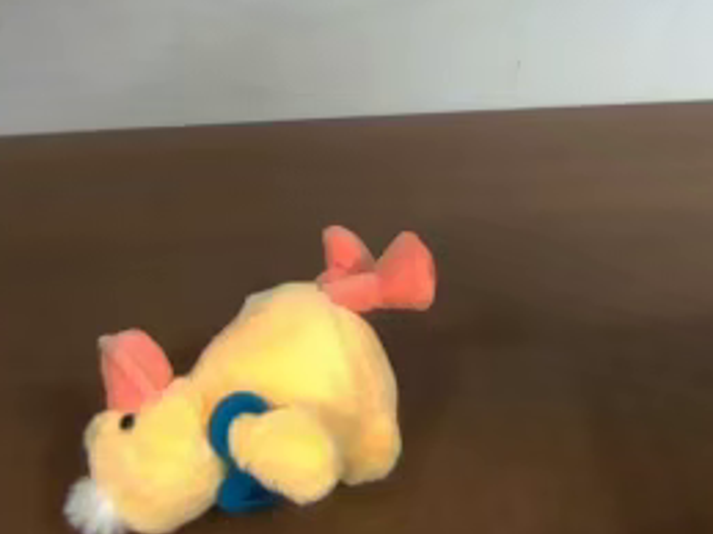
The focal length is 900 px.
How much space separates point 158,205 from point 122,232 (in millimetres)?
35

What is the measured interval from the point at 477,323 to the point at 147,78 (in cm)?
31.7

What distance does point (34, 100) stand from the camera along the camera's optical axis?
616 millimetres

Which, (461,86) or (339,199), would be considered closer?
(339,199)

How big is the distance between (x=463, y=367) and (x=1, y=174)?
342 mm

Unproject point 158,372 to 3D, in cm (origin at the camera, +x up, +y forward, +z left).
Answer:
(-3.8, 31.9, 7.1)

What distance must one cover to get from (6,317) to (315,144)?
0.236 m

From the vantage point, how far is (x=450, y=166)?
0.559 metres

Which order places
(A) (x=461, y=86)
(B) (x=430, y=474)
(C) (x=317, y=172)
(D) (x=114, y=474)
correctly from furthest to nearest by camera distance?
(A) (x=461, y=86)
(C) (x=317, y=172)
(B) (x=430, y=474)
(D) (x=114, y=474)

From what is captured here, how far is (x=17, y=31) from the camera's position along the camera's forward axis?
0.591 m

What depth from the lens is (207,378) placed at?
0.313 metres

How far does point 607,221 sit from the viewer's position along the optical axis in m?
0.493

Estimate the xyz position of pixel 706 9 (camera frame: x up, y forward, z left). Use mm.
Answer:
(175, 604, -238)

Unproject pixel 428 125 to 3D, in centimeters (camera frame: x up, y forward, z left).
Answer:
(9.7, 61.0, -4.9)

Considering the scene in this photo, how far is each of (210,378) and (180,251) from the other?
182mm

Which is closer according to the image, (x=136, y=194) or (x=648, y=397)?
(x=648, y=397)

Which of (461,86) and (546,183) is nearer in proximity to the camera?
(546,183)

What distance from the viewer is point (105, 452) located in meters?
0.304

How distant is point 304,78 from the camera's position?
0.616 m

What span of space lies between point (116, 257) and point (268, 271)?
0.084 metres

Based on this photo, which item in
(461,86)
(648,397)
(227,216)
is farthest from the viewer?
(461,86)

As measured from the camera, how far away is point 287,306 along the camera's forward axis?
1.053ft

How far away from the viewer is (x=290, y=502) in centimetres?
32.7
